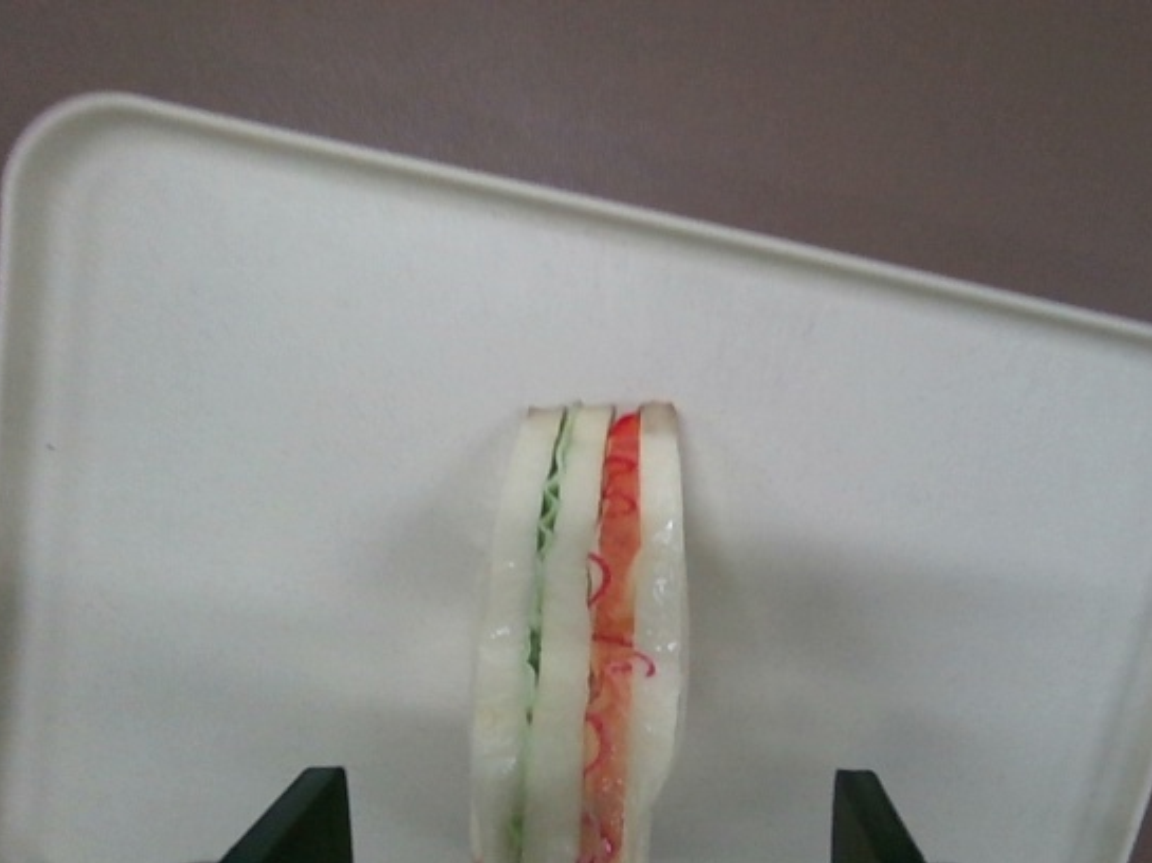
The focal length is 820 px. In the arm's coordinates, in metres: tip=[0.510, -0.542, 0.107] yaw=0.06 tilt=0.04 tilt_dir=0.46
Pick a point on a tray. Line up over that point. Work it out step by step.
Tray: at (275, 339)
Going straight down, the gripper lands at: (605, 689)
Gap right in the image ≈ -0.097 m
Gap up in the image ≈ 0.095 m
Image right, in the arm's axes = (cos(yaw), sin(yaw)) = (cos(0.06), sin(0.06)) = (0.998, 0.060)
Image up, in the arm's axes = (-sin(yaw), cos(yaw)) = (-0.060, 0.998)
Move = gap right · image right + gap up · image up = -0.097 · (0.998, 0.060) + 0.095 · (-0.060, 0.998) = (-0.103, 0.089) m
Target = tip + move = (0.510, -0.542) + (-0.103, 0.089) = (0.407, -0.453) m
Length of the move = √((-0.103)² + 0.089²) = 0.136 m
Already lined up (within 0.02 m)? 0.136 ≥ 0.02, so no
